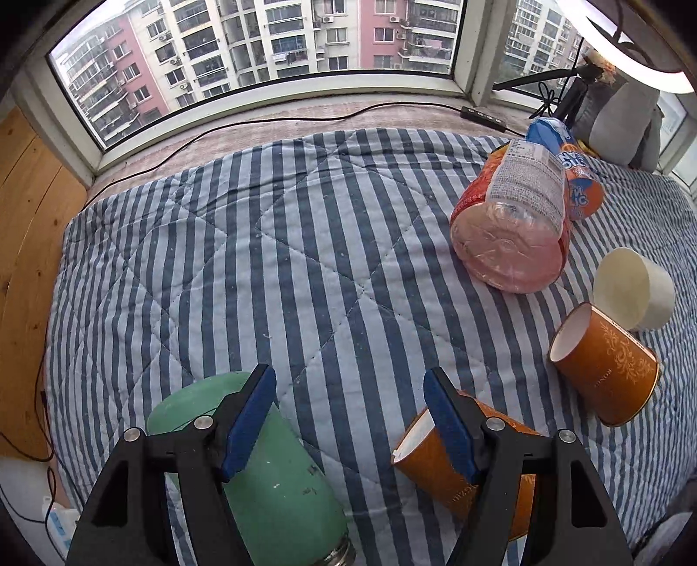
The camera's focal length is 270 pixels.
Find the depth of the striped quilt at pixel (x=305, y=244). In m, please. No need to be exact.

About 0.20 meters.

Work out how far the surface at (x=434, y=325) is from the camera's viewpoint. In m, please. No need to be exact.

About 0.17 meters.

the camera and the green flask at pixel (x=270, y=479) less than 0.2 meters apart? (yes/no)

Yes.

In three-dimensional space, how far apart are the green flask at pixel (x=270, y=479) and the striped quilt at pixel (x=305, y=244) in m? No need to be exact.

About 0.16 meters.

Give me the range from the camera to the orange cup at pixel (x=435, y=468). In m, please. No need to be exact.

About 0.10 meters.

